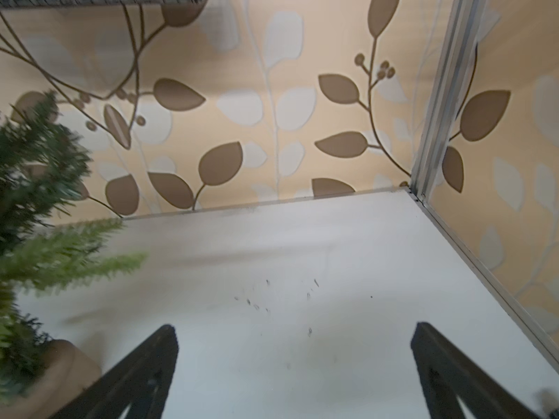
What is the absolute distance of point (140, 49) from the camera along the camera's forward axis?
0.38m

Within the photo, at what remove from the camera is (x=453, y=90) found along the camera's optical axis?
14.94 inches

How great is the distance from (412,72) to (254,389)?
507 mm

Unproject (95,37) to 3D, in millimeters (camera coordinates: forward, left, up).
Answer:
(366, 279, 244)

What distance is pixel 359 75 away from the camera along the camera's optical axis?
40.8 centimetres

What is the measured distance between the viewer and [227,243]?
0.43 m

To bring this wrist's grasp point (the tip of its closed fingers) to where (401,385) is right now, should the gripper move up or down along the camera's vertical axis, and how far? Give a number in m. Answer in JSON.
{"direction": "down", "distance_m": 0.119}

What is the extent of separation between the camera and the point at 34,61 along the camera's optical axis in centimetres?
38.0

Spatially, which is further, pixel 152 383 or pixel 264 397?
pixel 264 397

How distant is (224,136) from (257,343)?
1.103 ft

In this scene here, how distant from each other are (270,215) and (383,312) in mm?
262

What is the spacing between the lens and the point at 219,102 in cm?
42.4

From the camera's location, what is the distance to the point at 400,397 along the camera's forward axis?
230 mm

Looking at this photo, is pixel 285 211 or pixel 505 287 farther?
pixel 285 211

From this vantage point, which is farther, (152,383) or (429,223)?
(429,223)

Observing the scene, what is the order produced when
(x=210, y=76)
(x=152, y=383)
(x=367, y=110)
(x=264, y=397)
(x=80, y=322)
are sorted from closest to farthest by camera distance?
(x=152, y=383) < (x=264, y=397) < (x=80, y=322) < (x=210, y=76) < (x=367, y=110)

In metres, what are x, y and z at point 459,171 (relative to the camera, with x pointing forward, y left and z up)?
(0.395, -0.317, 0.062)

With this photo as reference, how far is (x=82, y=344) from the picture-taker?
31.4 cm

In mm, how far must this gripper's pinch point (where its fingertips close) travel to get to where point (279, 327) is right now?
221

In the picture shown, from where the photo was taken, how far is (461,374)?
2.54 inches

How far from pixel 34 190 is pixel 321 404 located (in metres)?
0.30

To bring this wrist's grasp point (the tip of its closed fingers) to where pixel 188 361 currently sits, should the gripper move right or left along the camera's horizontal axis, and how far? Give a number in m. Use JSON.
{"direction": "left", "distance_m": 0.110}

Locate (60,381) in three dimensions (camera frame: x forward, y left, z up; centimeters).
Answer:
(23.1, 20.3, -14.8)

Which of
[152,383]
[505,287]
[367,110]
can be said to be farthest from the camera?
[367,110]

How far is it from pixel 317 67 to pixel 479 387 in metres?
0.44

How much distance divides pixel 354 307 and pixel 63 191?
31.8 centimetres

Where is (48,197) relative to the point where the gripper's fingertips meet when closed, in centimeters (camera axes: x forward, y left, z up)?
(8.4, 17.4, 5.8)
